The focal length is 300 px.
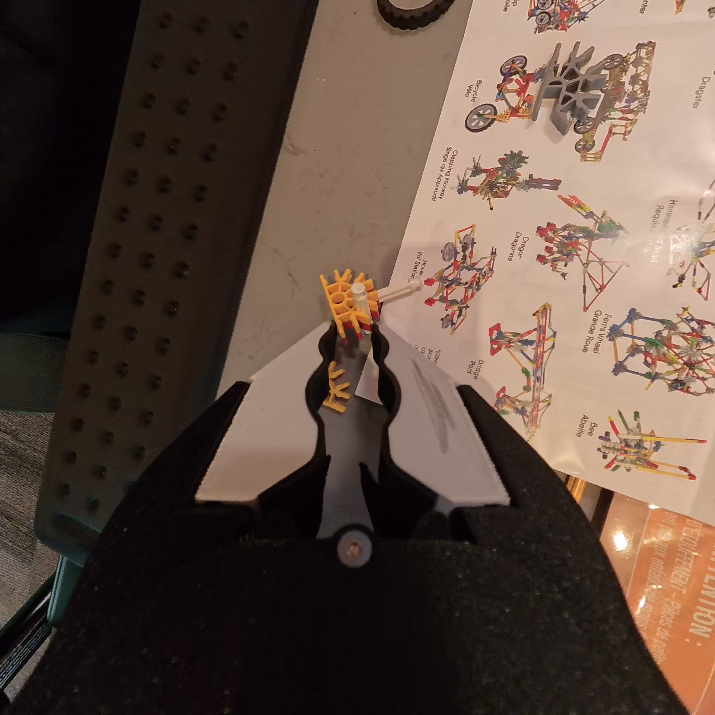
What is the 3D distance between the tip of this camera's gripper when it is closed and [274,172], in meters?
0.11

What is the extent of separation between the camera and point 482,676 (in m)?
0.04

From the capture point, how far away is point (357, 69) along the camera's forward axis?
0.543 ft

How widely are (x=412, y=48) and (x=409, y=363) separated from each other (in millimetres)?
173

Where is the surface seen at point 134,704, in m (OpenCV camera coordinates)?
(-0.027, 0.042, 0.036)

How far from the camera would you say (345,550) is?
53 millimetres

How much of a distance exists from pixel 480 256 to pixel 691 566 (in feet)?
0.50

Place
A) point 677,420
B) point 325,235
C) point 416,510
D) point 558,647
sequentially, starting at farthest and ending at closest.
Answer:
point 325,235
point 677,420
point 416,510
point 558,647

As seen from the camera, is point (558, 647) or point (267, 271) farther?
point (267, 271)

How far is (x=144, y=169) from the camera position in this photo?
17.0 cm

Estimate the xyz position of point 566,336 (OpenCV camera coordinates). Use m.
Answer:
(0.093, -0.010, 0.133)

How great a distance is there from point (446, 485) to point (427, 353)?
9.3 cm

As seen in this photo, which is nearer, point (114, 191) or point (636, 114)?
point (636, 114)

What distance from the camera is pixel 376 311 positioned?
0.478 feet

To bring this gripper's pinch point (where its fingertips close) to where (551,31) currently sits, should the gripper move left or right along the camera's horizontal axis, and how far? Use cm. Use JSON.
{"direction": "right", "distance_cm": 9.0}

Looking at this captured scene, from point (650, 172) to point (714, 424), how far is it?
10.5cm

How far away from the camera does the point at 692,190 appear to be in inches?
4.81

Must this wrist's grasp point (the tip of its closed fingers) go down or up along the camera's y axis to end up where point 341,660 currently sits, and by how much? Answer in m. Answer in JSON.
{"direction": "down", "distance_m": 0.055}

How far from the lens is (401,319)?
0.16m

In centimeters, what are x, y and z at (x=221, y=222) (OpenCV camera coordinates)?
(-7.5, -7.4, 16.5)

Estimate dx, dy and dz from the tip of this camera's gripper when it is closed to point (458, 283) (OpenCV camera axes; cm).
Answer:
(5.0, -2.2, -0.3)

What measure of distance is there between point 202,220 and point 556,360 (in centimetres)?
19.3

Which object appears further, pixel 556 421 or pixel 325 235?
pixel 325 235

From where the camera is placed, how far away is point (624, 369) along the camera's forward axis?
0.12 meters

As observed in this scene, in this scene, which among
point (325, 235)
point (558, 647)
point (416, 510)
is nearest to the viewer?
point (558, 647)

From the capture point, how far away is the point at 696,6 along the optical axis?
123 millimetres

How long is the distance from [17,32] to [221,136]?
0.360ft
